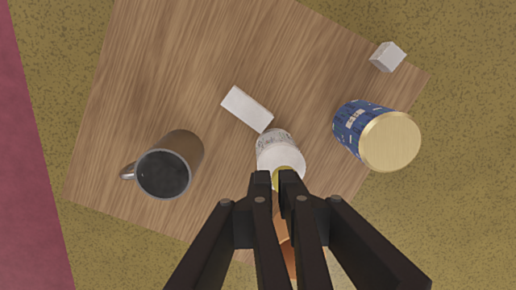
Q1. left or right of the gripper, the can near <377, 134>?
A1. Right.

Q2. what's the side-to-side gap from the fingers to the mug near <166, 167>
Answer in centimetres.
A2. 14.7 cm left.

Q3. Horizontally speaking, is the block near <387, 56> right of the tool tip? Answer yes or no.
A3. Yes.

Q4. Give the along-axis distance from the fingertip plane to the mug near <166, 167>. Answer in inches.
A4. 9.2 in.

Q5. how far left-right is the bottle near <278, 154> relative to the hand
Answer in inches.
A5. 0.7 in right.

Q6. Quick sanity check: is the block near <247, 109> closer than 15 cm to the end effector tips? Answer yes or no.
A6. No.

